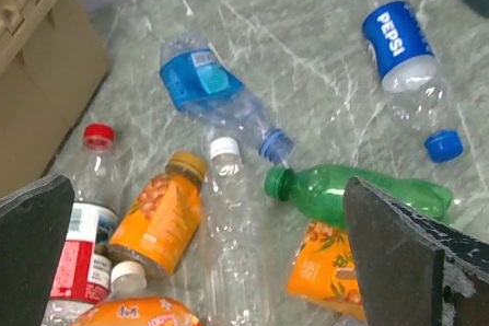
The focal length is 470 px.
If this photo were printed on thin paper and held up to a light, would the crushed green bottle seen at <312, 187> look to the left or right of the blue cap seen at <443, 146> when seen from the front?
Left
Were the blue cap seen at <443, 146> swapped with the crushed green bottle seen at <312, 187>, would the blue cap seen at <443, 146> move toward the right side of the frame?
No
